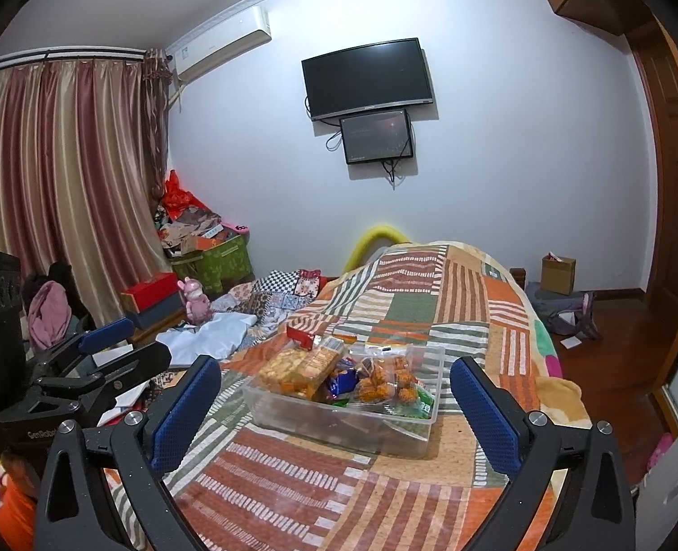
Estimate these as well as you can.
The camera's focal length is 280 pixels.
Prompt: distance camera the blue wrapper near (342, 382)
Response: 33.5 cm

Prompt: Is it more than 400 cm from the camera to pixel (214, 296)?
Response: No

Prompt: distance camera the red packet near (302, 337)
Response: 40.4 cm

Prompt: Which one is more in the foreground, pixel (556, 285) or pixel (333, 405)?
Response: Pixel (333, 405)

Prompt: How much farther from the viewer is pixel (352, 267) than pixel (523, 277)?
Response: 90.9 cm

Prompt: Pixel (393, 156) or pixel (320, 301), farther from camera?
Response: Pixel (393, 156)

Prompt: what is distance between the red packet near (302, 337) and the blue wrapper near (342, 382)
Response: 10.1 cm

